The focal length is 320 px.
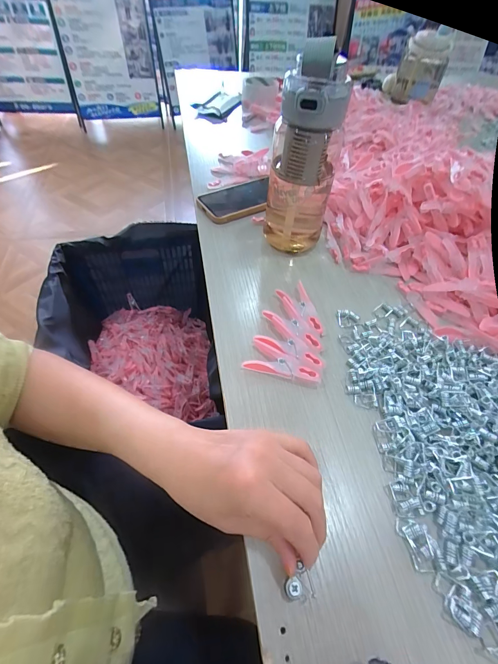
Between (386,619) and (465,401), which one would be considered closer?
(386,619)

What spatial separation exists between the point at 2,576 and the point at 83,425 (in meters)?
0.120

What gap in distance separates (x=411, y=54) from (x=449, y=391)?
927 mm

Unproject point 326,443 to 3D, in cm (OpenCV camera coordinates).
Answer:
(7.2, 10.3, 29.5)

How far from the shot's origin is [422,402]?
306mm

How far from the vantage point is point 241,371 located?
0.331 meters

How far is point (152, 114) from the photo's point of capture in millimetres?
2296

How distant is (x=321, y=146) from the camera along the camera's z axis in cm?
34.9

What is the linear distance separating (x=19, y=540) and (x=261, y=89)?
2.952 feet

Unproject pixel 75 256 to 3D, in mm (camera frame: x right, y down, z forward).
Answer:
(-538, -236, 993)

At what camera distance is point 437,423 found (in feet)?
0.958

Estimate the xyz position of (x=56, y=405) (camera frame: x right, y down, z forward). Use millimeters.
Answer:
(-176, 68, 292)

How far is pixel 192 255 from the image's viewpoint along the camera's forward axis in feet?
3.581

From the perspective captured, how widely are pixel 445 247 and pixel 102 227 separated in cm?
170.8

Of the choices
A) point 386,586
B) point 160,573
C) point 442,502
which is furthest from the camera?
point 160,573

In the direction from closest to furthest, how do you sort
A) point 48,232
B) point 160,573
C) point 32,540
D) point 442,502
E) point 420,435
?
point 32,540 → point 442,502 → point 420,435 → point 160,573 → point 48,232

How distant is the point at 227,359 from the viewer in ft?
1.112

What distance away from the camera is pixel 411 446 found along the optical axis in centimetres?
28.0

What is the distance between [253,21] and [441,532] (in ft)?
7.321

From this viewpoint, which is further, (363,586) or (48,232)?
(48,232)

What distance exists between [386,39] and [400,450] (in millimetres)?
1765

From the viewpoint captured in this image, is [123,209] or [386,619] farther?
[123,209]

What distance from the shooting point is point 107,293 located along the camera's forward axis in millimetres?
1162
